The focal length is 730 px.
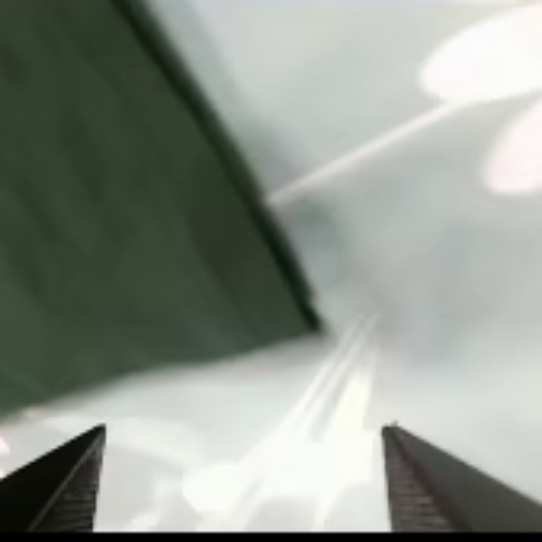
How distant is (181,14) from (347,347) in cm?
9.4

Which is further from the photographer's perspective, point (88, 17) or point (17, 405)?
point (17, 405)

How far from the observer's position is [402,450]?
0.178 m

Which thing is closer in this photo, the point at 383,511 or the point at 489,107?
the point at 489,107

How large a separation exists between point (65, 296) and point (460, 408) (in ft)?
0.412

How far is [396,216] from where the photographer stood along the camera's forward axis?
0.577 ft

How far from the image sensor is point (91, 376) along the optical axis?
0.248 m

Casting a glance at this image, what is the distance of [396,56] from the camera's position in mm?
159

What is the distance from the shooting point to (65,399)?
0.260 m

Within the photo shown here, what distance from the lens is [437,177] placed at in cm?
16.7

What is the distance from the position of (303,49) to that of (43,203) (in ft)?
0.316

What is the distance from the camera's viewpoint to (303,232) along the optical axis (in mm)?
187

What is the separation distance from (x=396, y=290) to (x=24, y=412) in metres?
0.162

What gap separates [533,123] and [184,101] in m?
0.082

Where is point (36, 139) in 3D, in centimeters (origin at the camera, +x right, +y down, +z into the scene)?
(-6.7, -3.7, 20.9)

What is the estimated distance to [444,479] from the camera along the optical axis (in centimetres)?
15.8

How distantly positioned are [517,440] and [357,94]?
0.318ft

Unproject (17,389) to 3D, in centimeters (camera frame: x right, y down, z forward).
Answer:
(-9.5, 4.4, 27.0)

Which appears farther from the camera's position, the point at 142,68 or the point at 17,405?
the point at 17,405

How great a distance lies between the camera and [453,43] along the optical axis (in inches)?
6.03

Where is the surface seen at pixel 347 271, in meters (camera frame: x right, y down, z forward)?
(0.019, 0.000, 0.187)
